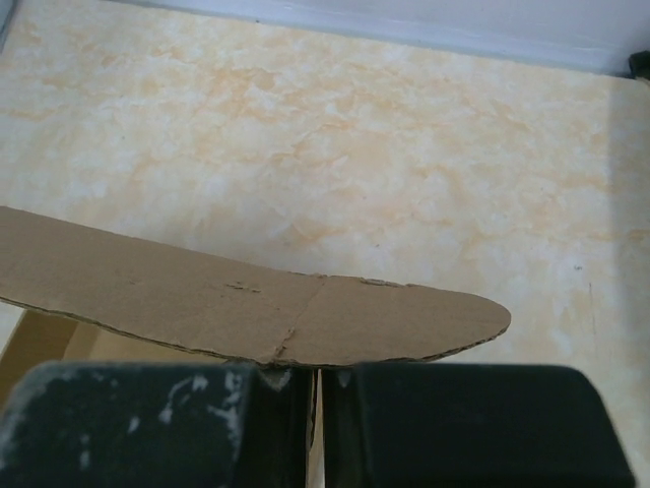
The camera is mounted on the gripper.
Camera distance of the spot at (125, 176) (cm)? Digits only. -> 42.7
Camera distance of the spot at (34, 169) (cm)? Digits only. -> 44.0
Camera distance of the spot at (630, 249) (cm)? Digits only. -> 35.8
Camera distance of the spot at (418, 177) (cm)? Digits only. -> 39.8
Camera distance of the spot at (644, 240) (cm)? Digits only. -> 35.9
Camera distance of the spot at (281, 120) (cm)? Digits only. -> 43.3
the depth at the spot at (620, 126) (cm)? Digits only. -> 39.8
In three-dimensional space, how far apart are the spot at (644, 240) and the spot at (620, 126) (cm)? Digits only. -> 12.2
